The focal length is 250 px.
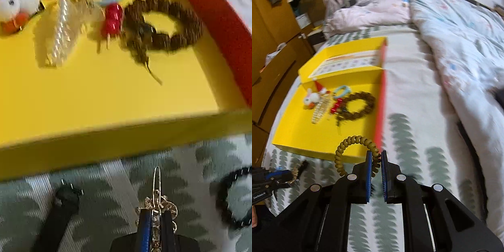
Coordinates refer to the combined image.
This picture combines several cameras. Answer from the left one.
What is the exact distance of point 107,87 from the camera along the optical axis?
0.23 m

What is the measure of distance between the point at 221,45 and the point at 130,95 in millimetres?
147

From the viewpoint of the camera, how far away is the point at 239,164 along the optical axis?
0.743ft

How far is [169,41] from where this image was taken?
25.6cm

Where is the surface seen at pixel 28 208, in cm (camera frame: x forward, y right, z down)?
(18.4, -8.1, 6.4)

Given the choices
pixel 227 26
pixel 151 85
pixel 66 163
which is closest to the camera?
pixel 66 163

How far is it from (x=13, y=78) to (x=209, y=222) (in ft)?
0.74

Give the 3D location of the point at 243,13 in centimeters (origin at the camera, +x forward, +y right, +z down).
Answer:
(36.2, 19.1, -19.8)

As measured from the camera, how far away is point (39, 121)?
204mm

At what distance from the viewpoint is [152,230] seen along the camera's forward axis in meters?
0.10

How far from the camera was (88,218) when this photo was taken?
191 millimetres

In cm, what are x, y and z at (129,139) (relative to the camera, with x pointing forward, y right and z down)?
(17.8, 0.3, 1.0)

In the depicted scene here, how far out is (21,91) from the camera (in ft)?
0.70

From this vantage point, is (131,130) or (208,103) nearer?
(131,130)

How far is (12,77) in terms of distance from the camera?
0.22 meters

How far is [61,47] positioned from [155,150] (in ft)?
0.43

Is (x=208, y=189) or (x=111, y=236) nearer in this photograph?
(x=111, y=236)

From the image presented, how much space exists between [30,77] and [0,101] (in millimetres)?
36

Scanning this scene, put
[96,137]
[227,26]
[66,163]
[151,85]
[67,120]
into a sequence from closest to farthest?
[96,137]
[66,163]
[67,120]
[151,85]
[227,26]

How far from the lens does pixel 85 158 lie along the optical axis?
189mm

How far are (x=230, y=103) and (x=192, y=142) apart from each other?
73 millimetres

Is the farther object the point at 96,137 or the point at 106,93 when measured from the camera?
the point at 106,93
